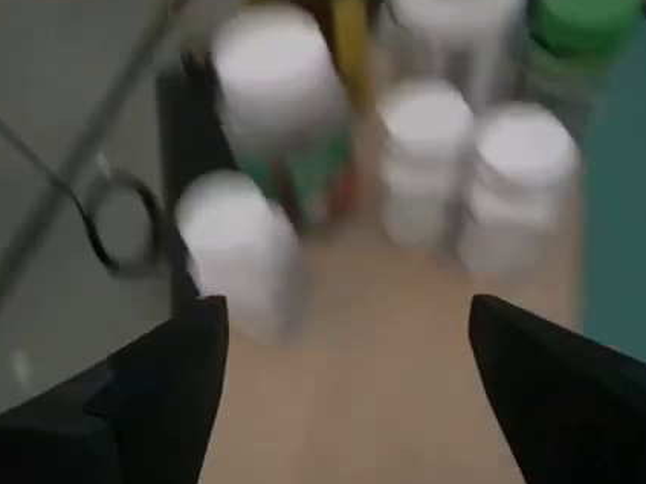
farther object (the spot at (608, 194) | the spot at (419, 416)) ... The spot at (608, 194)
3D distance between the shelf at pixel (379, 382) and the spot at (608, 194) ... 31.7 cm
camera depth of the shelf at pixel (379, 382) ... 24.5 cm
est. distance the spot at (419, 416) to the spot at (535, 295) ... 8.6 cm
the spot at (16, 307) camera distance ... 134.5 cm
the spot at (118, 0) distance from viewpoint ... 202.3 cm
camera depth of the spot at (636, 471) ... 6.2 cm
measured distance the spot at (636, 471) to the spot at (118, 0) ... 239.7 cm
